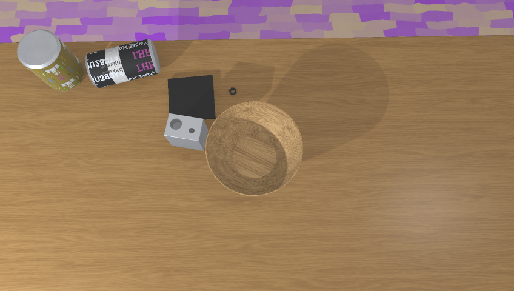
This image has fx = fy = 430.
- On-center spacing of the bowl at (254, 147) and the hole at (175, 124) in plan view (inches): 5.5
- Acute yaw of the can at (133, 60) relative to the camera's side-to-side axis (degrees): 15
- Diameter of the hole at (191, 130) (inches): 0.4
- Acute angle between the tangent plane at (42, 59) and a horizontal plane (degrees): 0
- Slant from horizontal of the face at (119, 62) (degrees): 23
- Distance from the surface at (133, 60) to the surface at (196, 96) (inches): 5.1
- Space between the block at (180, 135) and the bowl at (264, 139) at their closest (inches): 0.6
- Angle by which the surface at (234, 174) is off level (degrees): 56
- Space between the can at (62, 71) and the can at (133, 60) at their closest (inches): 0.9
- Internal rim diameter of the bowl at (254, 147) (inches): 6.3
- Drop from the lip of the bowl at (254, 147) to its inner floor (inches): 2.7
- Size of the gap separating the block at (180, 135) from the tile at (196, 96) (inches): 0.2
